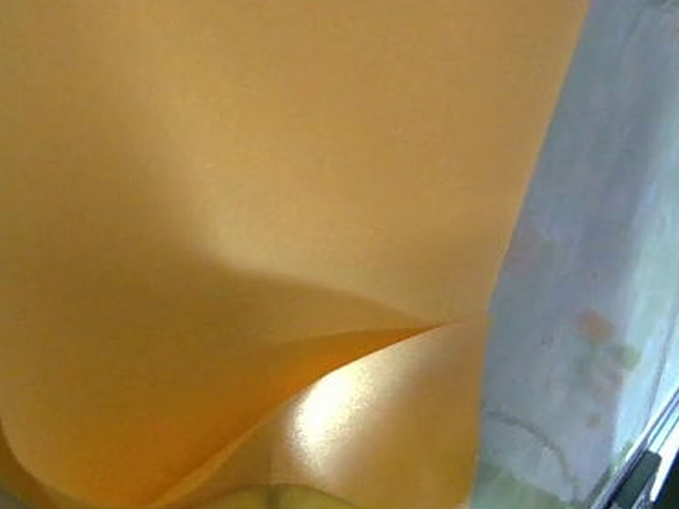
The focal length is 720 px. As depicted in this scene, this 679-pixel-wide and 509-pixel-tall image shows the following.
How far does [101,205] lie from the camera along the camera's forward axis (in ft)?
0.195

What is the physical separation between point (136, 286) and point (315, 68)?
0.102 feet

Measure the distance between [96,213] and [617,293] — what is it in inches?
8.54

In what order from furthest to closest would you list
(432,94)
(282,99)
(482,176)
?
(482,176)
(432,94)
(282,99)

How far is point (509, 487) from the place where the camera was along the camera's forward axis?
20.8 centimetres

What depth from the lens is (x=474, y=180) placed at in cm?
12.0

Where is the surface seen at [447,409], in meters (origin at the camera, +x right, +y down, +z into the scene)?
(0.019, 0.028, 0.133)

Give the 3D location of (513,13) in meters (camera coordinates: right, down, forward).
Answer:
(0.027, -0.037, 0.114)

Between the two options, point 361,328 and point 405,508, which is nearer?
point 361,328

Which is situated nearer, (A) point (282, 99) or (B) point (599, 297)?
(A) point (282, 99)

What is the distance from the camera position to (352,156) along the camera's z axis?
0.290 feet

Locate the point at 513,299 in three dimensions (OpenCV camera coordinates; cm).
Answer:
(3.7, 0.9, 15.7)

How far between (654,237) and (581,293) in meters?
0.079

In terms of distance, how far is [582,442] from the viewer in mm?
279

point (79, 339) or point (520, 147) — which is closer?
point (79, 339)

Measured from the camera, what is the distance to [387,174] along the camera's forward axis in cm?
9.6

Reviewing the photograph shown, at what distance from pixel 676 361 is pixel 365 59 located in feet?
1.387

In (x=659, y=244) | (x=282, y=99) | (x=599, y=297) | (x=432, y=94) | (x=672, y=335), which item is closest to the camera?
(x=282, y=99)

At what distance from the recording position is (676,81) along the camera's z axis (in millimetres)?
220

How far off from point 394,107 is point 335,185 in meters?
0.014

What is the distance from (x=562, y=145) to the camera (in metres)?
0.153

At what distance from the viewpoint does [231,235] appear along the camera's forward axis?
0.243 ft

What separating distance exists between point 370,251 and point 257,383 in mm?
25
